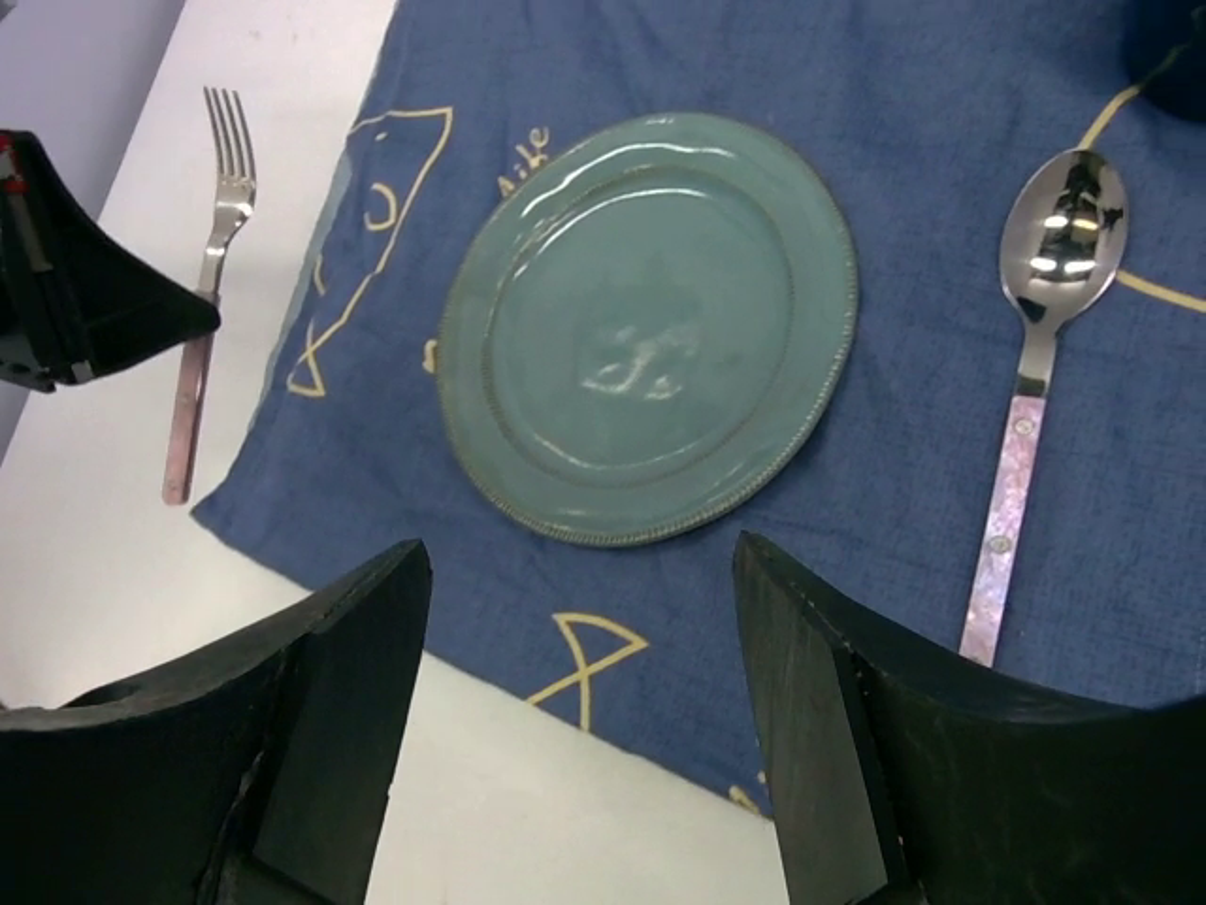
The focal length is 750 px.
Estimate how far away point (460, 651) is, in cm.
37.4
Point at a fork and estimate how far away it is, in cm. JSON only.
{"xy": [232, 140], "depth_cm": 39.1}
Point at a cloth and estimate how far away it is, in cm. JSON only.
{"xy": [928, 108], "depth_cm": 32.3}
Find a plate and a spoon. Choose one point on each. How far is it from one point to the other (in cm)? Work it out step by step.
Plate: pixel (647, 329), depth ~ 36.3 cm
Spoon: pixel (1065, 227), depth ~ 27.9 cm
Gap across the image ~ 15.6 cm
Depth gap = 36.3 - 27.9 = 8.4 cm
Total distance = sqrt(gap across the image**2 + depth gap**2) = sqrt(15.6**2 + 8.4**2) = 17.7 cm
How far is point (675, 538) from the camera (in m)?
0.34
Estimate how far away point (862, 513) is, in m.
0.30
